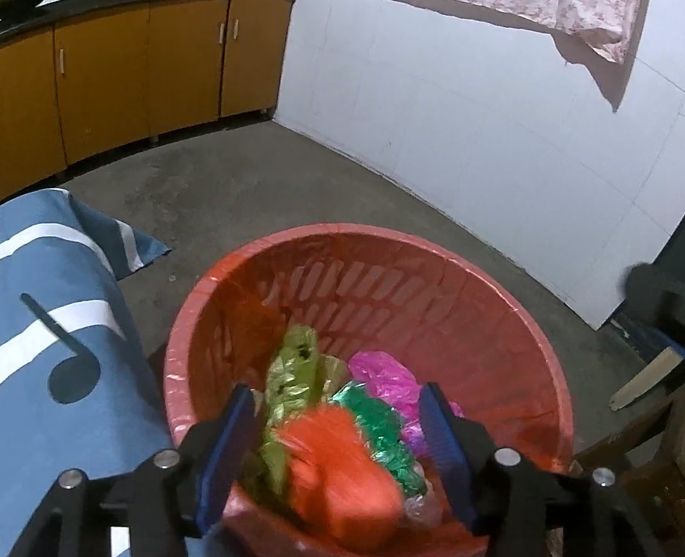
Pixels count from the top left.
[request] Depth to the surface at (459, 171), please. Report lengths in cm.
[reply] 125.2
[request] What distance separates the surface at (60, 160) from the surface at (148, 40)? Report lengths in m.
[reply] 0.616
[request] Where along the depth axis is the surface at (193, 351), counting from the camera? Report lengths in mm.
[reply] 186
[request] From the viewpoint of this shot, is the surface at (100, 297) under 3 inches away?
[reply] no
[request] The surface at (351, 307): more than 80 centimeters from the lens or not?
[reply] no
